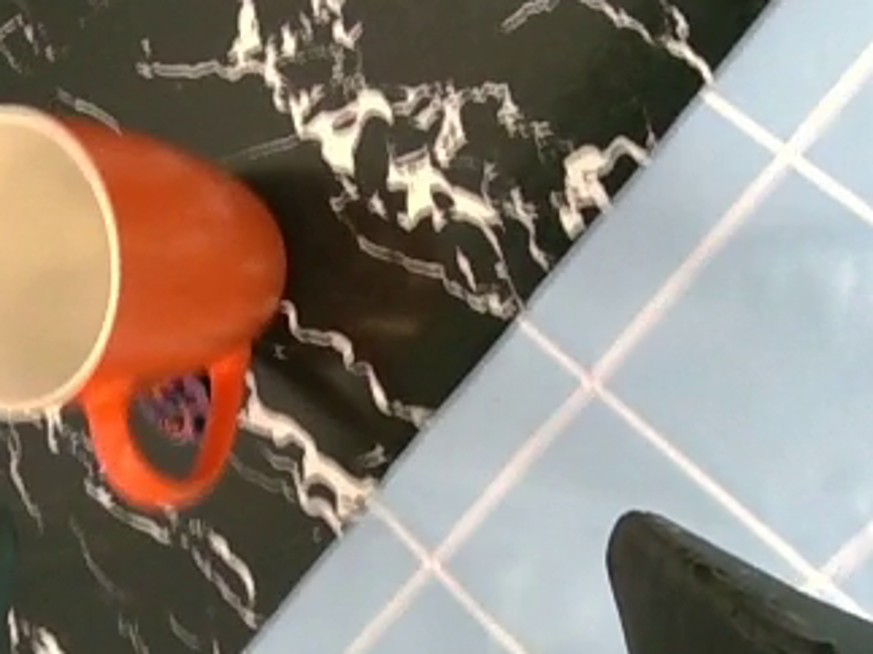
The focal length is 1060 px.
the orange mug located at 150,249 lateral offset from jaws (millimetres; use signs: + is right): -45
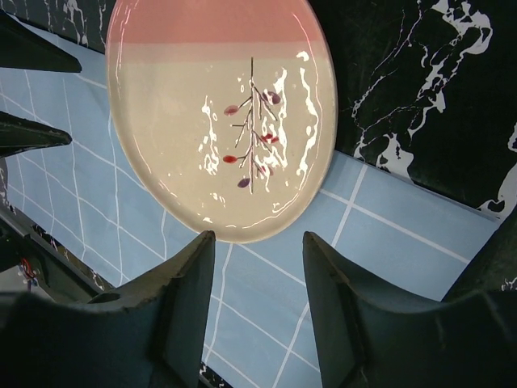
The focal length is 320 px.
the plate located at 221,86 lateral offset from jaws (millimetres; positive means right): -25
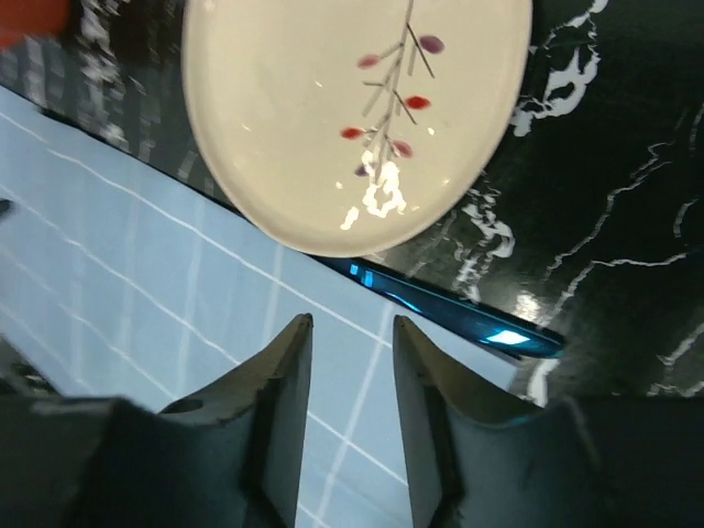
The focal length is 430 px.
the plate located at 348,118 lateral offset from jaws (millimetres; count right as positive): -2
